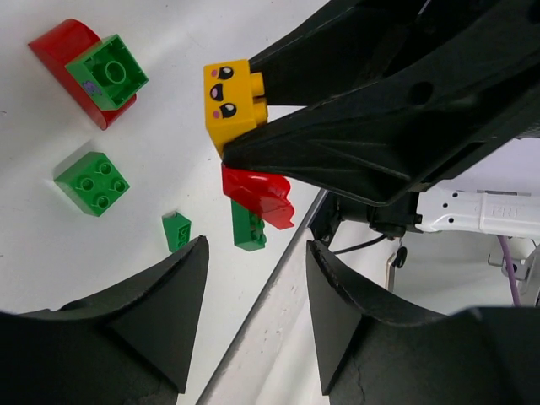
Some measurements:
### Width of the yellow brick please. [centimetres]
2.4

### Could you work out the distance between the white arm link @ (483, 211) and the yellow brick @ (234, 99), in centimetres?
42.0

